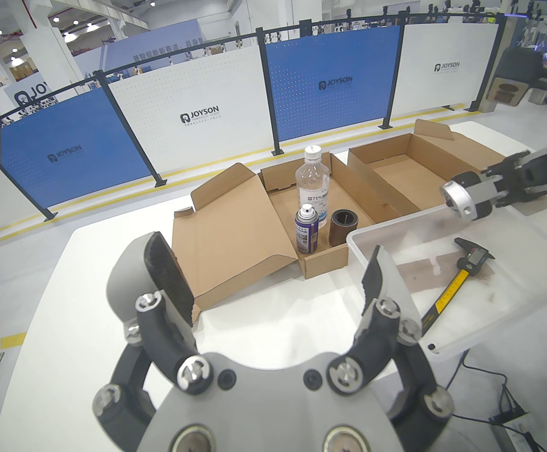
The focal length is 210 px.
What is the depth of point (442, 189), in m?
0.232
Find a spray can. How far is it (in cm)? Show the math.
Location: (306, 218)
Endpoints: (295, 228), (318, 228)
Span in pixels = 318 - 295 = 23 px
Actual span ≈ 4.2 cm
Depth = focal length · actual span / span in pixels = 210 · 4.2 / 23 = 38.3 cm
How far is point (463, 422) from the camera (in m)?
0.223
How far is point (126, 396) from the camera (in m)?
0.064
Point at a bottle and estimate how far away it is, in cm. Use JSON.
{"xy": [312, 176], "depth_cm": 37.9}
